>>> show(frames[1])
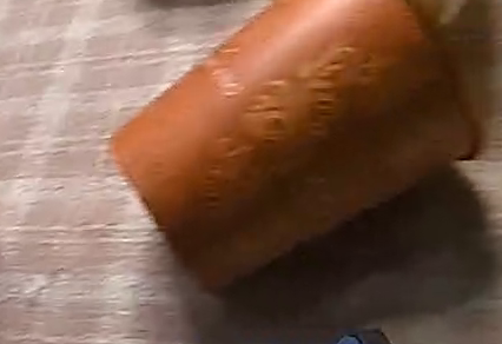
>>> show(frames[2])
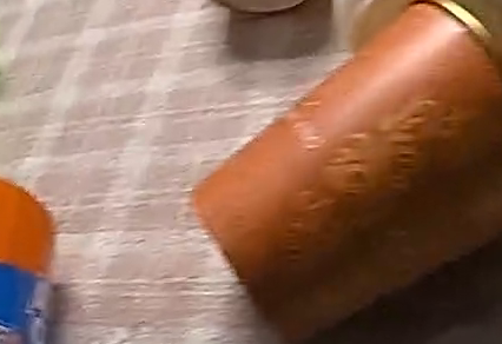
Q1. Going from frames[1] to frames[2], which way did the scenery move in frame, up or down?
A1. Down.

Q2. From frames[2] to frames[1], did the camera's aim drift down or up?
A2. Down.

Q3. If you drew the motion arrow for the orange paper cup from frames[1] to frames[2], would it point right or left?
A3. Right.

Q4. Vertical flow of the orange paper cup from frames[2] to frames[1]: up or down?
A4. Up.

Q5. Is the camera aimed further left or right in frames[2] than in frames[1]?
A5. Left.

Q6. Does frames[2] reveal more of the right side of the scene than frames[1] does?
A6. No.

